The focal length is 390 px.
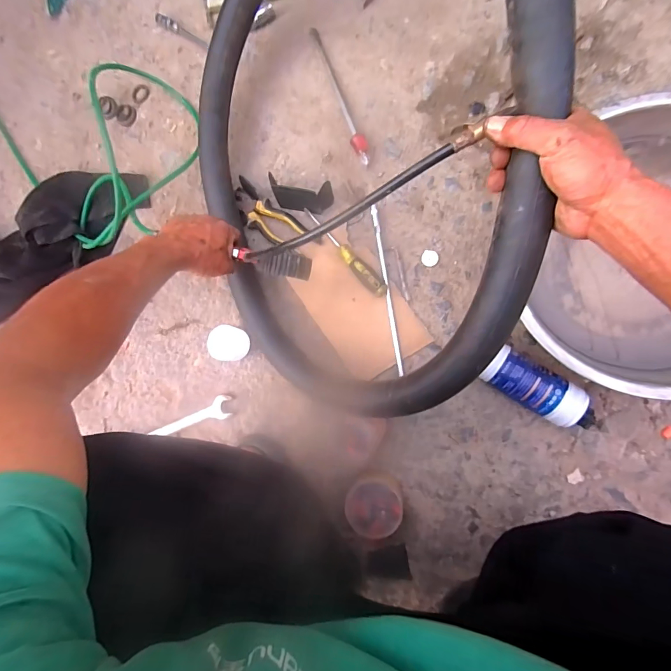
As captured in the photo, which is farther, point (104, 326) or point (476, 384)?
point (476, 384)

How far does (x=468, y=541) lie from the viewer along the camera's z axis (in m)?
0.584

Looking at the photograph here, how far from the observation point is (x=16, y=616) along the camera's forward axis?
6.69 inches

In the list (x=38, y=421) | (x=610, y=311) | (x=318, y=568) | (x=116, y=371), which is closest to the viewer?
(x=38, y=421)

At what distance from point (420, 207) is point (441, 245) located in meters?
0.072

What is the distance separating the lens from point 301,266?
1.793ft

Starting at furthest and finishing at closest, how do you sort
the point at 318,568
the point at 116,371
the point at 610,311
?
the point at 116,371
the point at 318,568
the point at 610,311

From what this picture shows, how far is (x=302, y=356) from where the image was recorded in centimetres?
66.9

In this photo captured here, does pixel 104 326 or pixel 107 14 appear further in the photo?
pixel 107 14

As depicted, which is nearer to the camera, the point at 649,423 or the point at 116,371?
the point at 649,423

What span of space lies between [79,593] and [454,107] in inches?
29.14

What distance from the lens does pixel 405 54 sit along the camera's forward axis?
0.660 meters

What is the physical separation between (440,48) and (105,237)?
2.131 feet

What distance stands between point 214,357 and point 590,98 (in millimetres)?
738

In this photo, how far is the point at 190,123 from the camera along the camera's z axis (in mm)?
737

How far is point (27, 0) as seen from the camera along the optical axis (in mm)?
817

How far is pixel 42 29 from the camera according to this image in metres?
0.814

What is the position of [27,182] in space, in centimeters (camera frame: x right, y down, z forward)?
(-62.2, -30.9, 79.0)

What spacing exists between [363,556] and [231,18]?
865 millimetres

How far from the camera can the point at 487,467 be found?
0.597 m

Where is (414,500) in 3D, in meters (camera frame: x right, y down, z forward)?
(0.124, 0.260, 0.618)

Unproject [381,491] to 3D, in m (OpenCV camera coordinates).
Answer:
(0.074, 0.252, 0.631)

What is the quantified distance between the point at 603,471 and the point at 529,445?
0.355ft
